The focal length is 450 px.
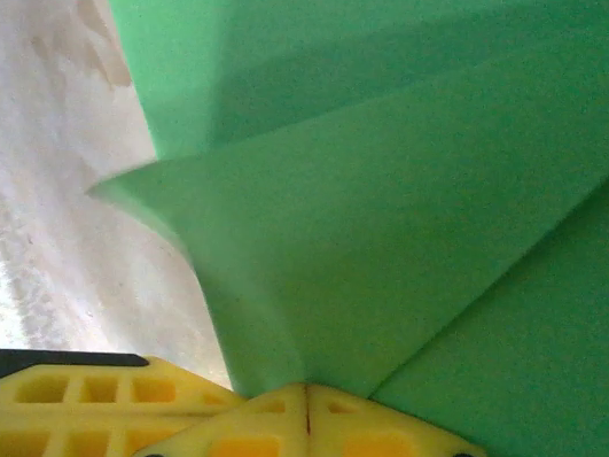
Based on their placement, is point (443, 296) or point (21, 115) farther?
point (21, 115)

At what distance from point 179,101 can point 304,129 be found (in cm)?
3.4

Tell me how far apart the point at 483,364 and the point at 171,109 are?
0.244 ft

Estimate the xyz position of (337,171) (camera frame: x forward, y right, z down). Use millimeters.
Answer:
(67, 5, -8)

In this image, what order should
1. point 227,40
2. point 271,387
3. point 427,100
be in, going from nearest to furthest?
point 427,100 → point 227,40 → point 271,387

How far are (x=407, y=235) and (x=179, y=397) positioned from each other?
7.2 centimetres

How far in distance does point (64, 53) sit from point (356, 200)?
3.84 inches

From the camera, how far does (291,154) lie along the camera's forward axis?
2.86 inches

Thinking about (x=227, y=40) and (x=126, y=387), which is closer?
(x=227, y=40)

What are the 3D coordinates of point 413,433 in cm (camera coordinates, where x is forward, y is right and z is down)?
(6.9, 1.7, 3.2)

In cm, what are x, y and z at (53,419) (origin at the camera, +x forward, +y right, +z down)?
(9.0, -5.1, 3.9)

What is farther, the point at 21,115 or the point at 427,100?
the point at 21,115

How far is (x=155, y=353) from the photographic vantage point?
0.146 meters

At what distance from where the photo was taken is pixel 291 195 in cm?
7.5

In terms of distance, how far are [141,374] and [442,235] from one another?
0.085 m

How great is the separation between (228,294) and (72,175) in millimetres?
78

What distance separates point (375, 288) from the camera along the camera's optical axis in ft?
0.230

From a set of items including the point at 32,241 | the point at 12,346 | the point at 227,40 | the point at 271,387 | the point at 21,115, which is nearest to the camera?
the point at 227,40

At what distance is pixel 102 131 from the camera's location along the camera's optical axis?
119mm

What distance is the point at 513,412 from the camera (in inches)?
2.39

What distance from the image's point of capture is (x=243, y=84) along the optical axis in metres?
0.075

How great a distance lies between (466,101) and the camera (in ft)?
0.168

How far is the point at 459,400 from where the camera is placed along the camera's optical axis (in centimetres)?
6.6
